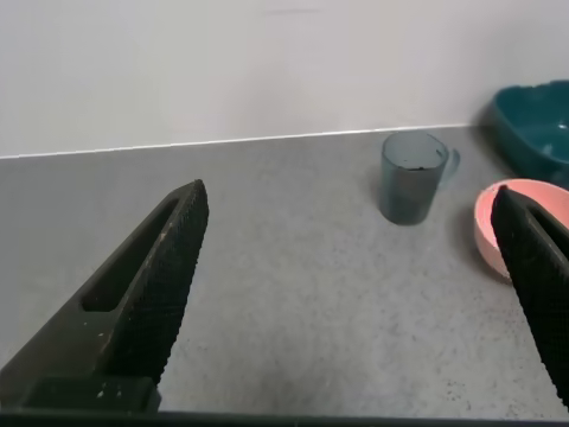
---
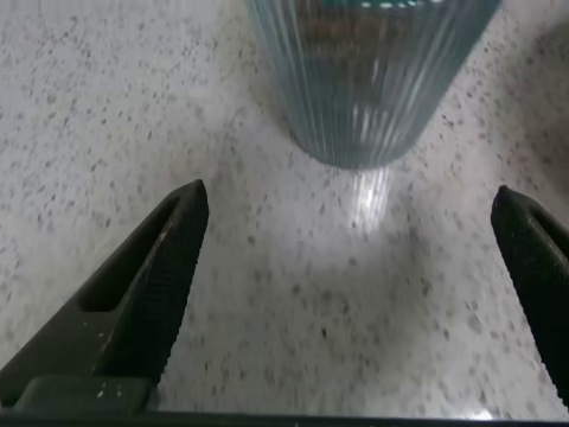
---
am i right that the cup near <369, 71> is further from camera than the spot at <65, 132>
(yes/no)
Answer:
no
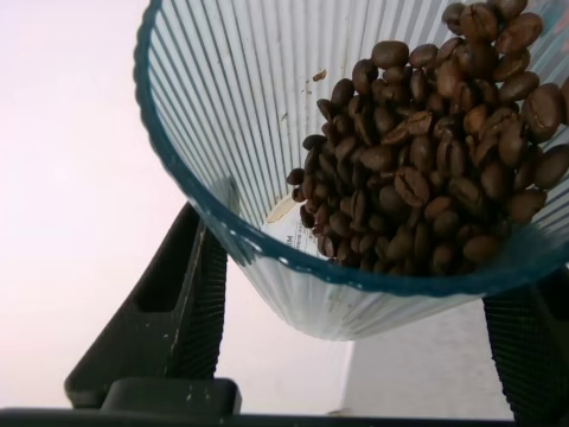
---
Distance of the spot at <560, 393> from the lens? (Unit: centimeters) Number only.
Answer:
6.9
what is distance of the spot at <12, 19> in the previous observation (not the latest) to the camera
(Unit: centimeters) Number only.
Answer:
23.5
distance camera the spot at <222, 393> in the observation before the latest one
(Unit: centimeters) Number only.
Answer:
16.3
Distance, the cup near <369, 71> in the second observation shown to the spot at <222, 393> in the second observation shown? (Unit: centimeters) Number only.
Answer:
13.8
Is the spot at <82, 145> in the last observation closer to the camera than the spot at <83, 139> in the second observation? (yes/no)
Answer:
no
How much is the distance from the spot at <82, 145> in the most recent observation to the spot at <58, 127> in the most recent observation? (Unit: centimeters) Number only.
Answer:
2.7
